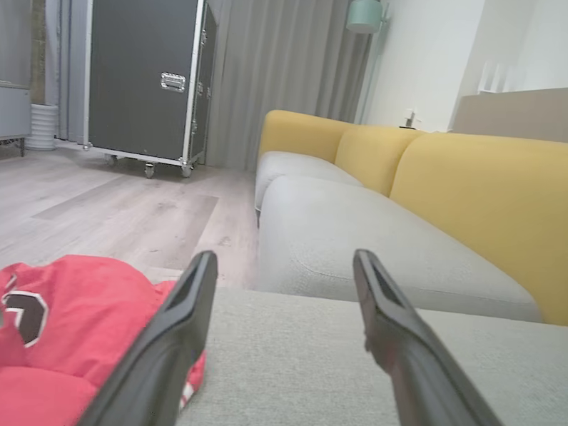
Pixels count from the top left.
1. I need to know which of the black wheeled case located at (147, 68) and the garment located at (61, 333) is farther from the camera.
black wheeled case
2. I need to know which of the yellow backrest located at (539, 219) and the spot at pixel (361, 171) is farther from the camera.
spot at pixel (361, 171)
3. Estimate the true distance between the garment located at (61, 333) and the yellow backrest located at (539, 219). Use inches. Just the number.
38.3
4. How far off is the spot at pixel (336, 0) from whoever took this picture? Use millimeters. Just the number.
3394
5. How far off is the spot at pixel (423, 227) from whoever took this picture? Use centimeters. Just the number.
107.0
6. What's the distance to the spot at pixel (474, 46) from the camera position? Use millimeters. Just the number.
1774
